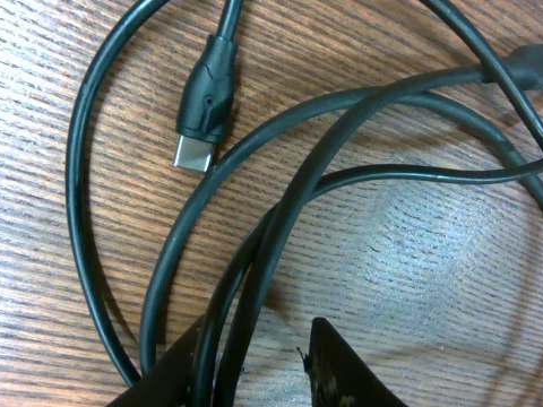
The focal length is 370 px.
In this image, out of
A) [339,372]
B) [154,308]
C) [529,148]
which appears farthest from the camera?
[529,148]

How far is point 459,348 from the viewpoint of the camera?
0.127 m

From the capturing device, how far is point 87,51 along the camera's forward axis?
7.3 cm

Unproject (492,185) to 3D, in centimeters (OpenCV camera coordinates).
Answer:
(6.8, -0.5, 11.3)

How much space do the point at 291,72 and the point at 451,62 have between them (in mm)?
45

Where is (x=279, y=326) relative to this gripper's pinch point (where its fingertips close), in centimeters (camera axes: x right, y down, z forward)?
(0.4, 0.1, 0.8)

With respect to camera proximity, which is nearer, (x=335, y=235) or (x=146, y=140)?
(x=146, y=140)

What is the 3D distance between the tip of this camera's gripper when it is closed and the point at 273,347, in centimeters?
1.2

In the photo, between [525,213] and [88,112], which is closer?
[88,112]

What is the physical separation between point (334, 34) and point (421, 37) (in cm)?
2.4

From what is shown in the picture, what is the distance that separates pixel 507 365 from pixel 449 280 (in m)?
0.052

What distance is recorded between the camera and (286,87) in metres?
0.087

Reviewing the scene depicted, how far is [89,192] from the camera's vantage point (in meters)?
0.080

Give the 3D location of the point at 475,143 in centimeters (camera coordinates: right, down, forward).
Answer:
(5.9, -1.8, 10.6)

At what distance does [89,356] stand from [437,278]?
10.2cm

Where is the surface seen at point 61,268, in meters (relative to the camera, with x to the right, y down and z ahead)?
(-0.048, 0.015, 0.082)

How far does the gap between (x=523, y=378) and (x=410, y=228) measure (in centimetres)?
9.1

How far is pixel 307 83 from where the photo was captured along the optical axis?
0.288ft

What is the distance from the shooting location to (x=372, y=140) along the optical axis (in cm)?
9.7

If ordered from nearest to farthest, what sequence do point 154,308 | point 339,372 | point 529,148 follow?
point 339,372 → point 154,308 → point 529,148

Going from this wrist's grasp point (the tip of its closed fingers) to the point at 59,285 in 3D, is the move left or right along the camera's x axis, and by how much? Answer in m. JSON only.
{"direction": "left", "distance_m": 0.047}

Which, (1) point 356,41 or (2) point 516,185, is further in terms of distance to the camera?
(2) point 516,185

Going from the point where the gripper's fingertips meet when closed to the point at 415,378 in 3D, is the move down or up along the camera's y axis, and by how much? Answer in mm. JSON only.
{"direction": "down", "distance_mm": 26}

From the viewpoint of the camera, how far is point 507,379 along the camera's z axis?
0.139 metres

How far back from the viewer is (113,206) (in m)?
0.082

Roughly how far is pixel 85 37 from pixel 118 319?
0.064 meters

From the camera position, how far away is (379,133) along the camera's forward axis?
0.097 m
